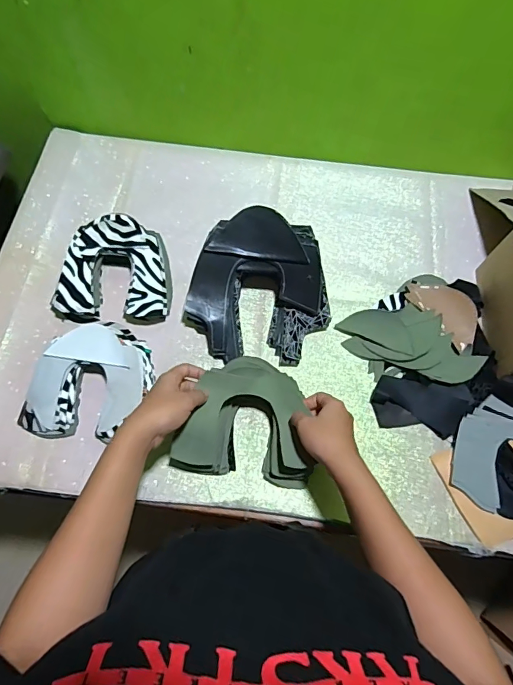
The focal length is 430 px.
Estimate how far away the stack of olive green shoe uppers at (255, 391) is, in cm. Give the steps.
Edge pixels: (169, 462), (313, 462)
Physical span: about 18.9 cm
Span in the image = 313 - 169 = 144 px
Distance = focal length * physical span / span in the image = 430 * 18.9 / 144 = 56.4 cm
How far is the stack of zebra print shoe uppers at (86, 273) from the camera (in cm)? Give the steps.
Edge pixels: (52, 295), (172, 294)
Physical span: about 17.8 cm
Span in the image = sqrt((172 - 52)^2 + (295 - 294)^2) = 120 px
Distance = focal length * physical span / span in the image = 430 * 17.8 / 120 = 63.8 cm
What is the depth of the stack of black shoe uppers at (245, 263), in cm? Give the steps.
Edge pixels: (280, 214), (281, 365)
Physical span: about 21.6 cm
Span in the image = sqrt((281 - 280)^2 + (365 - 214)^2) = 151 px
Distance = focal length * physical span / span in the image = 430 * 21.6 / 151 = 61.5 cm
